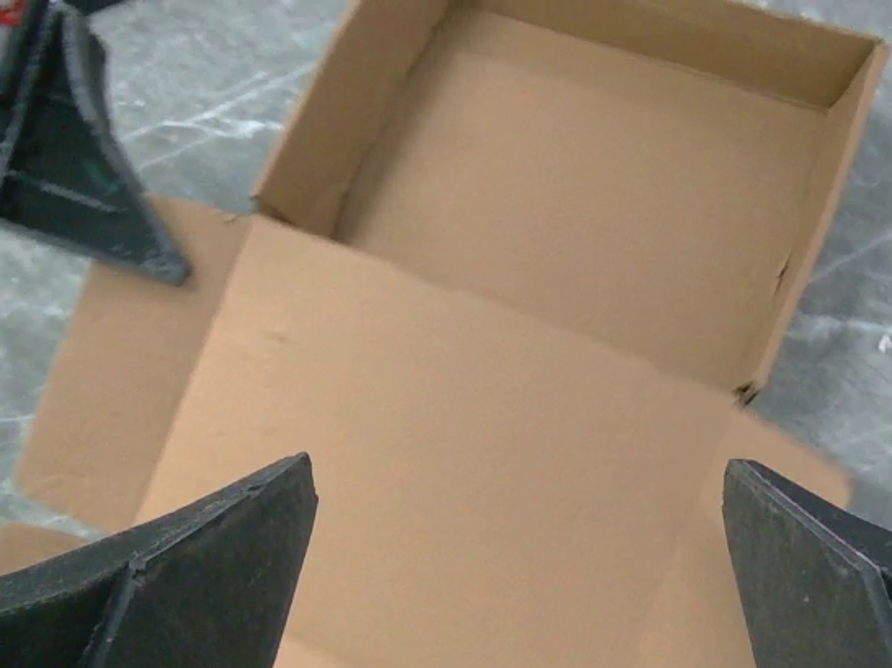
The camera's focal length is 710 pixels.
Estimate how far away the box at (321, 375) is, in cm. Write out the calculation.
True size ≈ 32.5 cm
Edges: (60, 352), (750, 414)
Size in pixels = √((750 - 60)² + (414 - 352)²) = 693 px
Distance = focal length · true size / size in pixels = 710 · 32.5 / 693 = 33.3 cm
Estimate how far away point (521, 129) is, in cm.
42.3
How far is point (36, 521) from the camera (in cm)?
39.7
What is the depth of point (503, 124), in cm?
42.5
